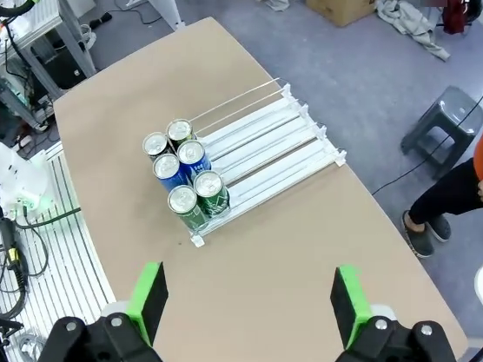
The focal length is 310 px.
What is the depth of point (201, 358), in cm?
55.6
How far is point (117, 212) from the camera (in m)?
0.694
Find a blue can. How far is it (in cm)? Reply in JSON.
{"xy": [168, 170], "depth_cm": 56.4}
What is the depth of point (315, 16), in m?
2.145
